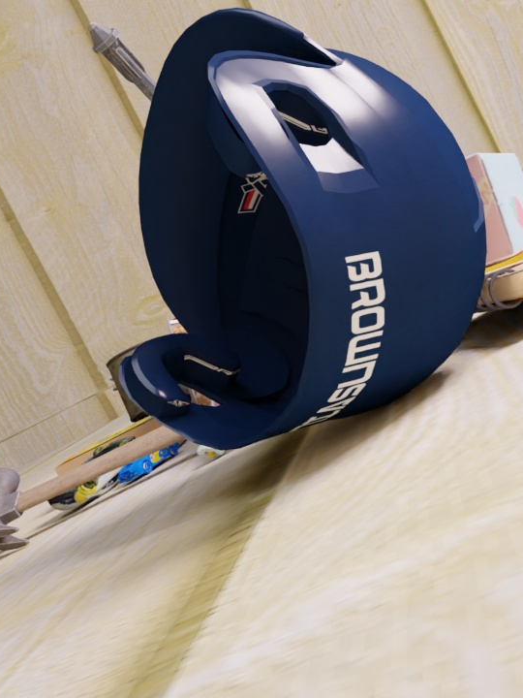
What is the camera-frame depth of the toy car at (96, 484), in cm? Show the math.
Edges: (129, 436), (66, 511)
Real size across the line of sight ~ 9.5 cm
Apparent size = sqrt((129 - 66)**2 + (511 - 436)**2) = 98 px
Focal length ~ 890 px
Distance from the camera = focal length * real size / apparent size = 890 * 9.5 / 98 = 86.3 cm
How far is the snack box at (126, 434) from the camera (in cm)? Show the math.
Edges: (55, 471), (156, 420)
Real size across the line of sight ~ 12.3 cm
Apparent size = sqrt((156 - 55)**2 + (471 - 420)**2) = 113 px
Distance from the camera = focal length * real size / apparent size = 890 * 12.3 / 113 = 96.9 cm
